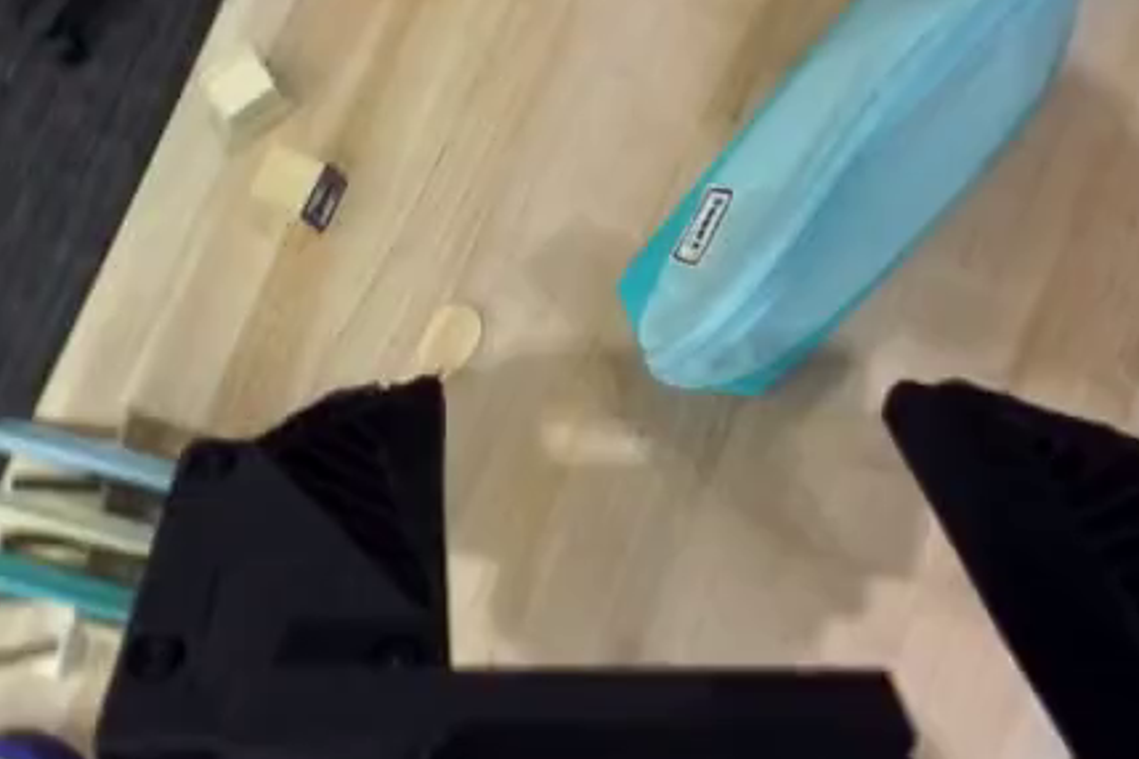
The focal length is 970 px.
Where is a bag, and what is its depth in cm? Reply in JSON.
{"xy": [909, 96], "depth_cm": 32.7}
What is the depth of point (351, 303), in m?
0.459
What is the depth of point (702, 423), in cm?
41.4
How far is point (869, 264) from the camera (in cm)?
37.4
